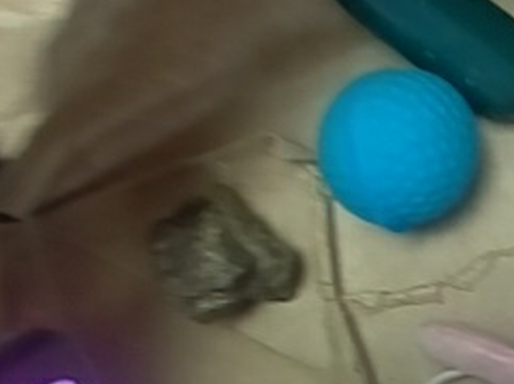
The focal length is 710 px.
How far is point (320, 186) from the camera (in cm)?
20.2
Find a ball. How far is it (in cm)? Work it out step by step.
Pixel: (399, 133)
Opposite edges: (318, 151), (478, 151)
Size in pixels = 478 − 318 = 160 px
True size ≈ 3.9 cm
Depth = focal length × true size / size in pixels = 710 × 3.9 / 160 = 17.3 cm
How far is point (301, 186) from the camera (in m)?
0.20
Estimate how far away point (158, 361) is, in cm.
20.4
